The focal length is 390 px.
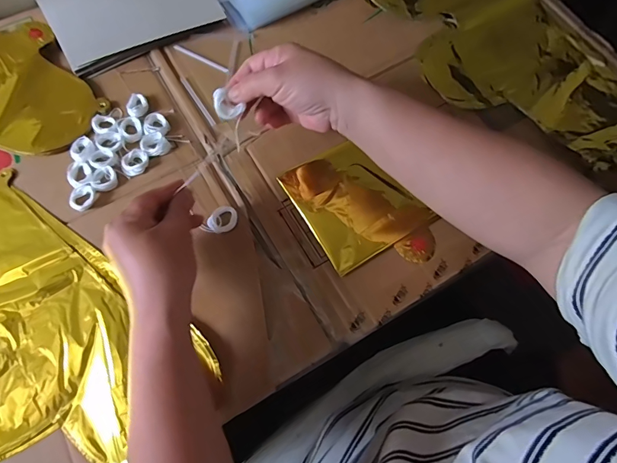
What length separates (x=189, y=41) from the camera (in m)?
0.49

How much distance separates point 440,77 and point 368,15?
0.421ft

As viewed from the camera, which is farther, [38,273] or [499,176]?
[38,273]

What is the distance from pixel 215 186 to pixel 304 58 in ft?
0.56

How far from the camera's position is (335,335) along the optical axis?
38.6cm

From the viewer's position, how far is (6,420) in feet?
1.09

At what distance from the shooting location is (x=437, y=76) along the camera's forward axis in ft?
1.59

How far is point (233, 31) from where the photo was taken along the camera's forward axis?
1.631 ft

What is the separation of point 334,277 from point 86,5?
479 mm

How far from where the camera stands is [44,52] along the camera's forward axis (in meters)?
0.46

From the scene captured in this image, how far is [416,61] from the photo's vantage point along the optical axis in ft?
1.61

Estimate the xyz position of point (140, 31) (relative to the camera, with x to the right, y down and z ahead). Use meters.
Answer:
(-0.218, -0.259, 0.484)

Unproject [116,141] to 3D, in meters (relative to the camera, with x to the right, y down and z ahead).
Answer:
(-0.217, -0.102, 0.423)

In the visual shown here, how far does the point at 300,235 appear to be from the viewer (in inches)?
16.19

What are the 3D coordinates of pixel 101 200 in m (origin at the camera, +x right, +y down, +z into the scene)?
(-0.225, -0.034, 0.406)

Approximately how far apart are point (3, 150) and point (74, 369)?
0.27 m

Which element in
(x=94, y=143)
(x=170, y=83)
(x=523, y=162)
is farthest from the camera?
(x=170, y=83)

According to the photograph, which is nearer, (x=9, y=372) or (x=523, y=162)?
(x=523, y=162)

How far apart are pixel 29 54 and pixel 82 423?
43.0 cm

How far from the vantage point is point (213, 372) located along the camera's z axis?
349 mm

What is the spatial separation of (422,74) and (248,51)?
0.734 ft

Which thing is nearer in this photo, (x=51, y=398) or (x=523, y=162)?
(x=523, y=162)

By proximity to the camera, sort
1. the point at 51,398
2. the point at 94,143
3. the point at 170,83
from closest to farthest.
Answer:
the point at 51,398 → the point at 94,143 → the point at 170,83
